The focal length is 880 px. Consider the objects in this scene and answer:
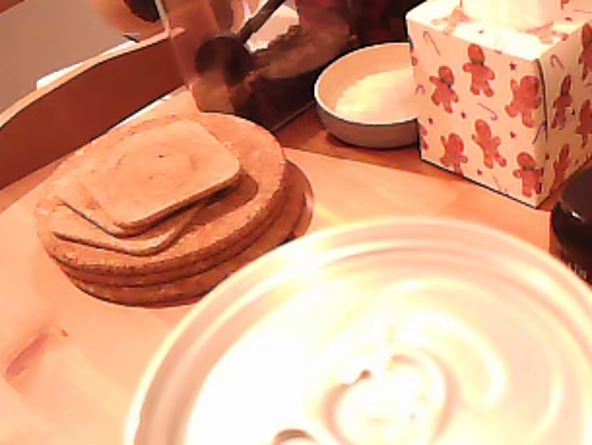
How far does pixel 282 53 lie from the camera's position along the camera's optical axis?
2.563 ft

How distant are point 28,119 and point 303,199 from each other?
0.268 meters

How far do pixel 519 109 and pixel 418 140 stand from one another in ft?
0.462

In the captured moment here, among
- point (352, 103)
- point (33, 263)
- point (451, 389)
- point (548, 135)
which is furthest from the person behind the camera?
point (352, 103)

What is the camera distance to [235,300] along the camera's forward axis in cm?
11.2

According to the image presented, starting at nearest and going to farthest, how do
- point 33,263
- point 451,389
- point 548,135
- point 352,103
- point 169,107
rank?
point 451,389, point 548,135, point 33,263, point 352,103, point 169,107

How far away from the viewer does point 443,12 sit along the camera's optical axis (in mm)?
610

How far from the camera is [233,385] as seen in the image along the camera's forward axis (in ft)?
0.342

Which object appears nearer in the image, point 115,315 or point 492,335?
point 492,335

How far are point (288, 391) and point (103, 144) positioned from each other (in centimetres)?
63.5

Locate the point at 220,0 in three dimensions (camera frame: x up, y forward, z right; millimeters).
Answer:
(186, 775, -62)

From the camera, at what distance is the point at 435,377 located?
0.317 feet

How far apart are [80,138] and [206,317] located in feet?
2.487

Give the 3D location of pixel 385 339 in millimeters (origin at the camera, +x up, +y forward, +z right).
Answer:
(-14, 103, 10)

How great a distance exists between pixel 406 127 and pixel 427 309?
597mm

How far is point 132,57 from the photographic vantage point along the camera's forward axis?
2.836 feet

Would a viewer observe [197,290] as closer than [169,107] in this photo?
Yes

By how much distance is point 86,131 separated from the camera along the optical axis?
844mm

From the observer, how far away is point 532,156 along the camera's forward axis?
0.592 m

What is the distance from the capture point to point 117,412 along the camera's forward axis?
555 mm

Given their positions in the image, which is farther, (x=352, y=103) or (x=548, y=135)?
(x=352, y=103)

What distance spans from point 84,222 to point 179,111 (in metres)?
0.200

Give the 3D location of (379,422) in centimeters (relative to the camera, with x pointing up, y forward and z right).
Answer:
(-2.2, 9.4, 0.9)
